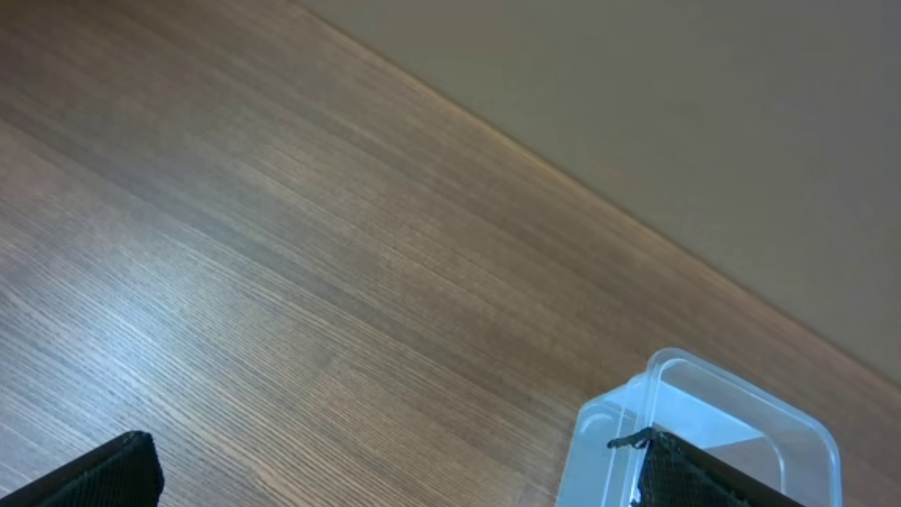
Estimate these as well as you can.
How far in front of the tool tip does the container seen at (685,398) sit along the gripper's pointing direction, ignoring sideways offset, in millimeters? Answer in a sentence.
Only counting the approach direction, the container seen at (685,398) is forward of the fingertip plane by 203 millimeters.
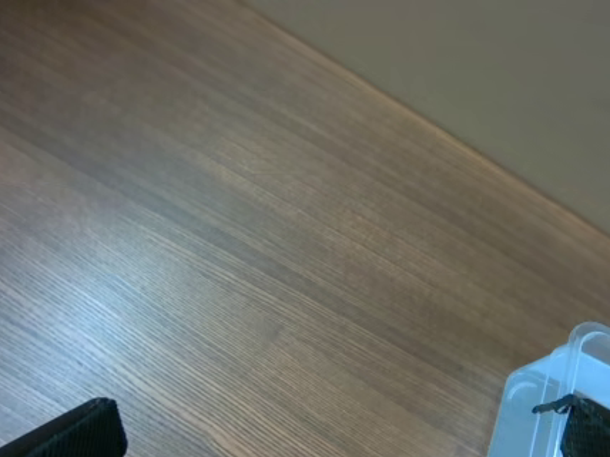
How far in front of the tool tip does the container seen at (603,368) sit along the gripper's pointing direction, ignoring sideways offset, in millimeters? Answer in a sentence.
Only counting the approach direction, the container seen at (603,368) is forward of the fingertip plane by 203 millimeters.
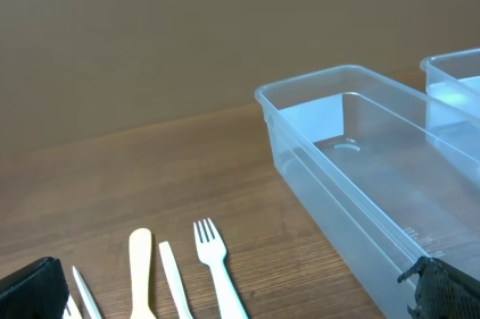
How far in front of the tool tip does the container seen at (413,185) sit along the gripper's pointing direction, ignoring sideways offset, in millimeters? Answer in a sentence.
Only counting the approach direction, the container seen at (413,185) is forward of the fingertip plane by 256 millimeters.
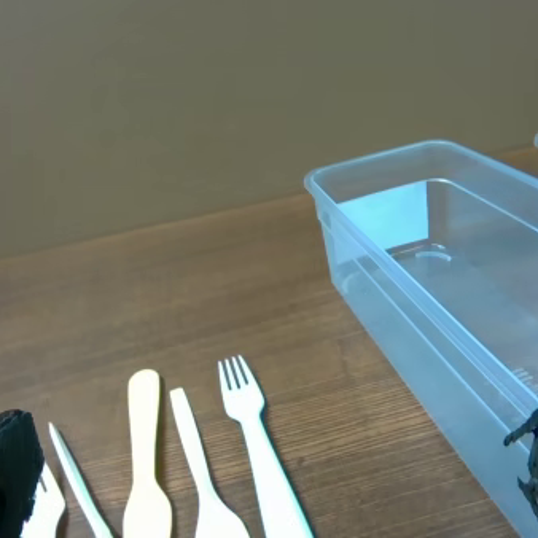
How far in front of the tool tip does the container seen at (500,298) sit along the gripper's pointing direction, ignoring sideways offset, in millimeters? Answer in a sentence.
Only counting the approach direction, the container seen at (500,298) is forward of the fingertip plane by 274 millimeters.
